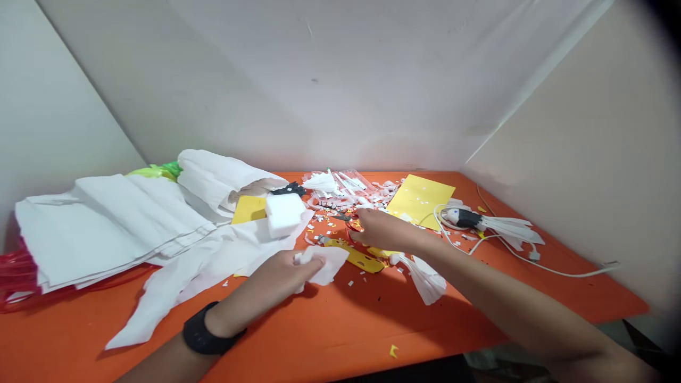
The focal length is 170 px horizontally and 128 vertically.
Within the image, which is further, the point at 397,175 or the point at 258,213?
the point at 397,175

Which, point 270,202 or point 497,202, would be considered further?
point 497,202

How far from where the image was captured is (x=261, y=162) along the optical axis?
1.848 feet

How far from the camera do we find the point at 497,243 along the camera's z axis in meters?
0.405

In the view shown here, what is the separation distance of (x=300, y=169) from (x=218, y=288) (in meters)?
0.470

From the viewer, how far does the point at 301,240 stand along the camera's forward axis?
14.42 inches

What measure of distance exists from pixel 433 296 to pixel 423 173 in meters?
0.548

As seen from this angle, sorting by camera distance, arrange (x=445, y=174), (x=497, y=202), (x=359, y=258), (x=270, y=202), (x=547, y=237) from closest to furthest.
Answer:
(x=359, y=258)
(x=270, y=202)
(x=547, y=237)
(x=497, y=202)
(x=445, y=174)

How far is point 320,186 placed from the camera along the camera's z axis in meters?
0.496

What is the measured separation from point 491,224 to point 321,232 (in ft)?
1.356

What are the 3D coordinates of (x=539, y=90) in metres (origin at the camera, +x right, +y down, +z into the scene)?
(0.742, -0.521, 0.651)

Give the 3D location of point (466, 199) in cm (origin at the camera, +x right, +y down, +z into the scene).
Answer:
(39.0, 4.0, 55.6)

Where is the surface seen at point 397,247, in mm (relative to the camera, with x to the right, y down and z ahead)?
(68, 107, 235)

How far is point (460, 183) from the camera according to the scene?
628mm

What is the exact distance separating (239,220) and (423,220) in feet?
1.473

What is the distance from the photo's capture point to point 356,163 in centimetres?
63.9

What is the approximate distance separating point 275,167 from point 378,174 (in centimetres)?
42.1

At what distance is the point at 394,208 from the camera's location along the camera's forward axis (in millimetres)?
477

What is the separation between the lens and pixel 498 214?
50.2cm

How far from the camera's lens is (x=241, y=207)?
0.382 meters

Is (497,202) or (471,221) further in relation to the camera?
(497,202)

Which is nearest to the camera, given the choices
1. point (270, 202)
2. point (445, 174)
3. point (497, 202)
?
point (270, 202)

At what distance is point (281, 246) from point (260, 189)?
0.209 m
